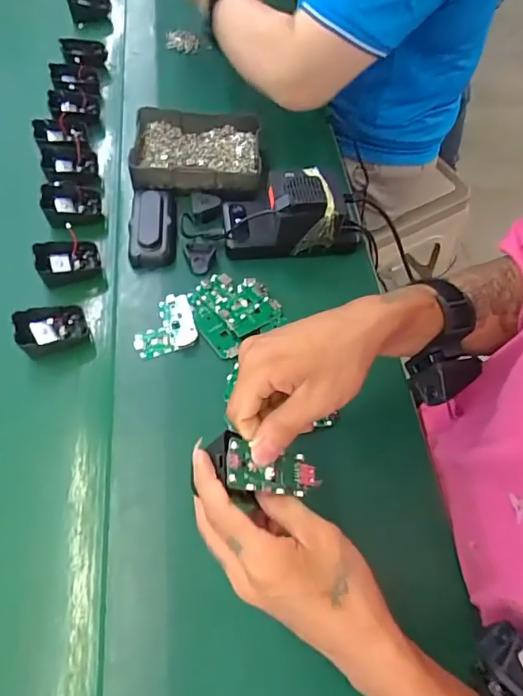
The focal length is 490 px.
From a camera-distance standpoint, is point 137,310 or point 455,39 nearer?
point 137,310

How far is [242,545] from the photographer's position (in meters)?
0.296

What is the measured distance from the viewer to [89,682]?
0.378 m

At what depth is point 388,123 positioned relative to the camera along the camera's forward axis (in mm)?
739

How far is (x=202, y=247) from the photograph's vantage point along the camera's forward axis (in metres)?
0.564

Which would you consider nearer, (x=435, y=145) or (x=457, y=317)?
(x=457, y=317)

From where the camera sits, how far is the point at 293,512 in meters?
0.326

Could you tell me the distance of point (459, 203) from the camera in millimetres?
978

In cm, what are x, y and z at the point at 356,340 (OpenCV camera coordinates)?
(6.3, -0.5, 33.1)

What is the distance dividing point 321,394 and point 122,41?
769mm

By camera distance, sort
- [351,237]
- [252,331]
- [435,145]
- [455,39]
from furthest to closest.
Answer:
[435,145] > [455,39] > [351,237] > [252,331]

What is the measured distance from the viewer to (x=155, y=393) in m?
0.482

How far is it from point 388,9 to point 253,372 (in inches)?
19.08

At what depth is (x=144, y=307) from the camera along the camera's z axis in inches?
20.71

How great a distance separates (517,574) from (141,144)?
1.960ft

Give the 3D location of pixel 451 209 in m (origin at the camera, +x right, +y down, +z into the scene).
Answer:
(0.375, -0.276, 0.981)

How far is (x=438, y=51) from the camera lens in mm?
656

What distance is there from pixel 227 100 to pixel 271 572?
81.1 centimetres

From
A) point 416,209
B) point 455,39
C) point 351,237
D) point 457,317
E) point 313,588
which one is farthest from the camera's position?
point 416,209

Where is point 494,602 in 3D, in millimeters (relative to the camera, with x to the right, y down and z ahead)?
(164, 180, 367)

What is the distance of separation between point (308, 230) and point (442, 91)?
14.98 inches

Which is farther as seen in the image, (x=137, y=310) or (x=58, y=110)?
(x=58, y=110)

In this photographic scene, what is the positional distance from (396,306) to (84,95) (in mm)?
564
